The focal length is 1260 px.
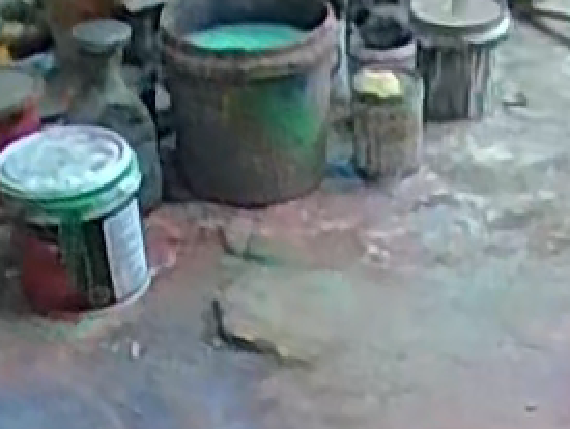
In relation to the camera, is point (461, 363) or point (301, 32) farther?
point (301, 32)

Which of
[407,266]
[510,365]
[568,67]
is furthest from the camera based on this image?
[568,67]

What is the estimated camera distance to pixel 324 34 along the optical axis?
197.5cm

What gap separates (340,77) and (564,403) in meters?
0.776

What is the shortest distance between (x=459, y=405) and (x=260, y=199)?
59.1 cm

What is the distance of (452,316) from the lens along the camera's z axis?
1.683 m

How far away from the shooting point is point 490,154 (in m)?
2.133

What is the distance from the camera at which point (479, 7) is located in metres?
2.127

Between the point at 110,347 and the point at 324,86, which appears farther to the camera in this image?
the point at 324,86

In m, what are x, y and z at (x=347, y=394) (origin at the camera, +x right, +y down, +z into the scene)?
(0.077, 0.222, 1.541)

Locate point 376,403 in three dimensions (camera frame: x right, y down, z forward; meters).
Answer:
(0.111, 0.230, 1.525)

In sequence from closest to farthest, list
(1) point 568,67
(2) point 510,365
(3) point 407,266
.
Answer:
(2) point 510,365
(3) point 407,266
(1) point 568,67

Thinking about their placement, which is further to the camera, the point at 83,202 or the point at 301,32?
the point at 301,32

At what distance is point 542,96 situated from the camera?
7.565 feet

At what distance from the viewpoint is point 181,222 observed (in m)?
1.919

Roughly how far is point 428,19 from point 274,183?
442mm

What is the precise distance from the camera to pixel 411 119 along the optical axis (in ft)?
6.735

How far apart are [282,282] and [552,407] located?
0.456 metres

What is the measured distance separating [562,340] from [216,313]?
0.467 m

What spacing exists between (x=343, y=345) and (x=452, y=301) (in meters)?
0.178

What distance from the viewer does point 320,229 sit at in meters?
1.905

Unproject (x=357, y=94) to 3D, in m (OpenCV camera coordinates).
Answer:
(0.119, -0.196, 2.064)

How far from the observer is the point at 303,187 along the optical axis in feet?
6.530
